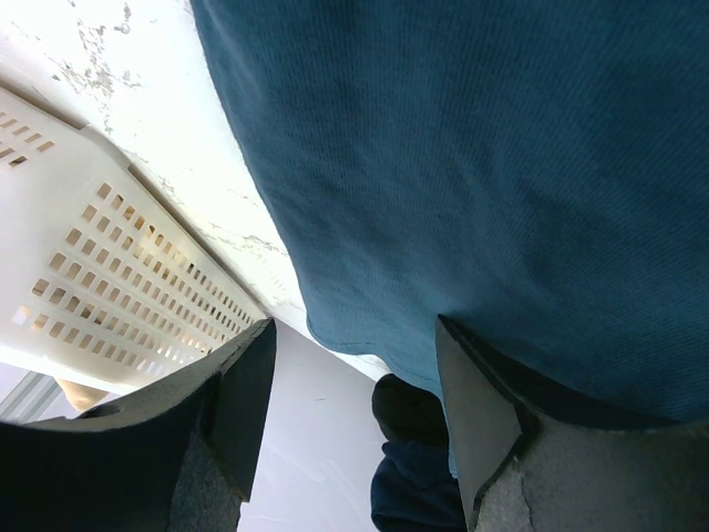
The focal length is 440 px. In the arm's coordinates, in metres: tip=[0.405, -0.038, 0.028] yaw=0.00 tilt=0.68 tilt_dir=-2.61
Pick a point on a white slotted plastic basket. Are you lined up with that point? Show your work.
White slotted plastic basket: at (114, 299)
Where the gripper would land if lowered straight down: (369, 303)
Error right in the image ≈ -0.132 m
Error up in the image ≈ -0.087 m
Image right, in the arm's axes = (cos(yaw), sin(yaw)) = (cos(0.00), sin(0.00)) = (1.000, 0.000)
Image up, in the arm's axes = (-sin(yaw), cos(yaw)) = (0.000, 1.000)
Move = error right × image right + error up × image up = -0.132 × (1.000, 0.000) + (-0.087) × (0.000, 1.000) = (-0.132, -0.087) m
Goal = tip + move = (0.405, -0.038) + (-0.132, -0.087) = (0.273, -0.125) m
Distance to move = √((-0.132)² + (-0.087)²) = 0.158 m
Lined up (within 0.02 m)? 0.158 ≥ 0.02, so no
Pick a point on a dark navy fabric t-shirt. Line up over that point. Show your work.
Dark navy fabric t-shirt: at (491, 165)
Where the gripper would land if lowered straight down: (369, 303)
Error right in the image ≈ 0.017 m
Error up in the image ≈ 0.086 m
Image right, in the arm's axes = (cos(yaw), sin(yaw)) = (cos(0.00), sin(0.00)) = (1.000, 0.000)
Image up, in the arm's axes = (-sin(yaw), cos(yaw)) = (0.000, 1.000)
Move = error right × image right + error up × image up = 0.017 × (1.000, 0.000) + 0.086 × (0.000, 1.000) = (0.017, 0.086) m
Goal = tip + move = (0.405, -0.038) + (0.017, 0.086) = (0.422, 0.048) m
Distance to move = √(0.017² + 0.086²) = 0.088 m
Lined up before the move (within 0.02 m)? 0.088 ≥ 0.02, so no
